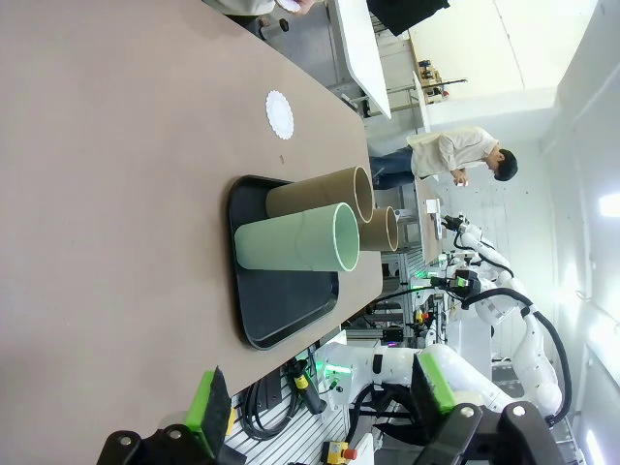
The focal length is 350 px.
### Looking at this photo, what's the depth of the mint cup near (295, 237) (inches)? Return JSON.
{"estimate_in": 16.7}

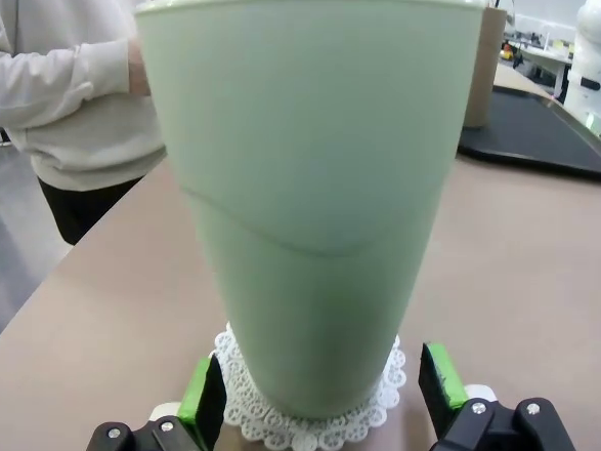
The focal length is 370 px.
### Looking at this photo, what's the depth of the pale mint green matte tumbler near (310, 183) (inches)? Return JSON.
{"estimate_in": 2.7}

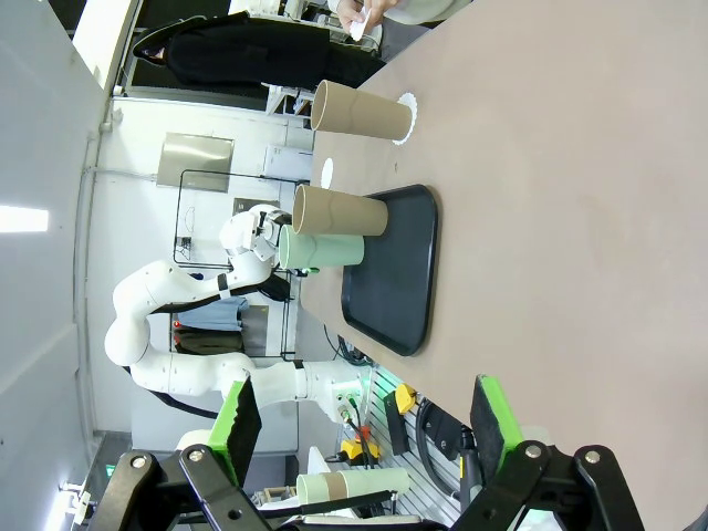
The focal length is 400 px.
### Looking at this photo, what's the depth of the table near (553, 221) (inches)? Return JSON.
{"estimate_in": 14.4}

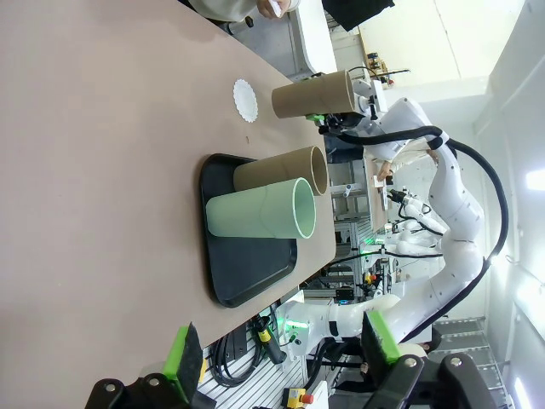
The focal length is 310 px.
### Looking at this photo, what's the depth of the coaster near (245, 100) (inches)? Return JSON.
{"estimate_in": 24.9}

